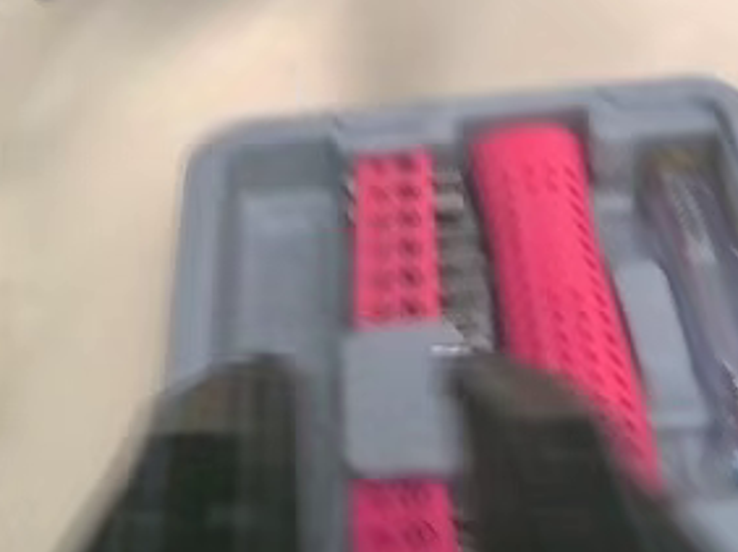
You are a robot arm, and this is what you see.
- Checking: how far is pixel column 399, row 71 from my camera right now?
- 0.266 m
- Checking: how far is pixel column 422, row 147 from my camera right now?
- 0.222 m
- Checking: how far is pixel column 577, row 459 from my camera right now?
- 0.075 m
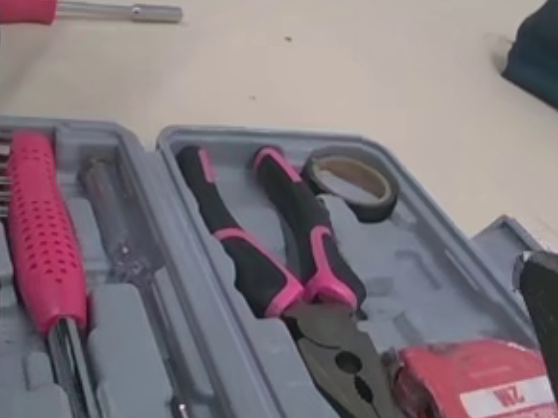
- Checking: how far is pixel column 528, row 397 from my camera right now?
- 0.256 m
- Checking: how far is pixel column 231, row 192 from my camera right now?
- 0.326 m
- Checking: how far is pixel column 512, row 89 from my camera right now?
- 0.582 m
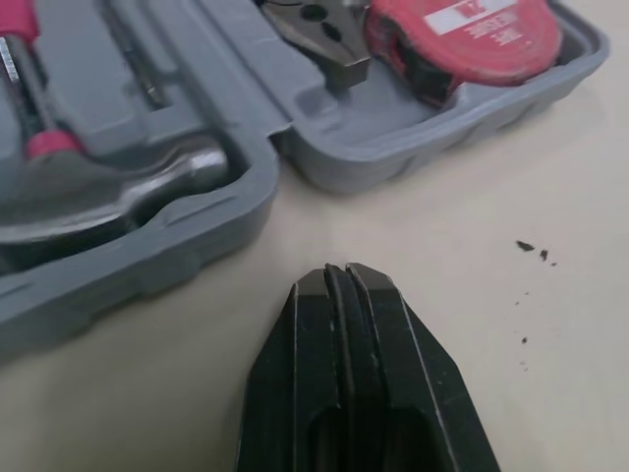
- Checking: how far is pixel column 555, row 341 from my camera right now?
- 0.103 m
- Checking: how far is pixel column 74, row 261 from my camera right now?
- 0.076 m
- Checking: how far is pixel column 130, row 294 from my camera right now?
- 0.086 m
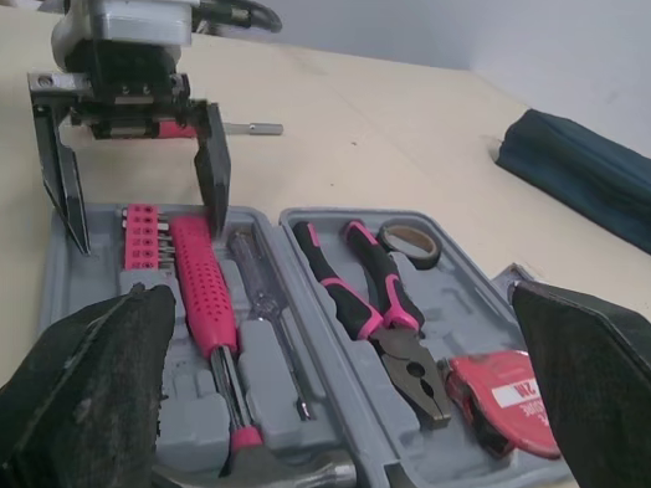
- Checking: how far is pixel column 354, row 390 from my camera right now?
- 0.218 m
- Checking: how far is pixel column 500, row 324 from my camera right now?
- 0.294 m
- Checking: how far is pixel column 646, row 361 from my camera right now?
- 0.064 m
